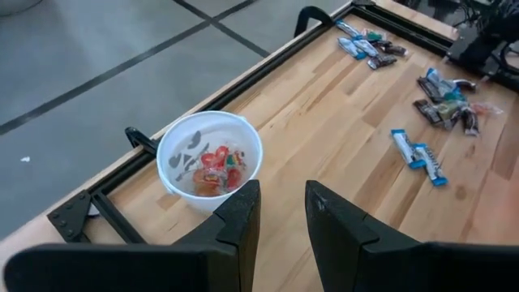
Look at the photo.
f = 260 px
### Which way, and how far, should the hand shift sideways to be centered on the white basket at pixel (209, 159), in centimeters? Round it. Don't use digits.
left: ten centimetres

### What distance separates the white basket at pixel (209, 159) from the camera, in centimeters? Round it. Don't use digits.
forty-four centimetres

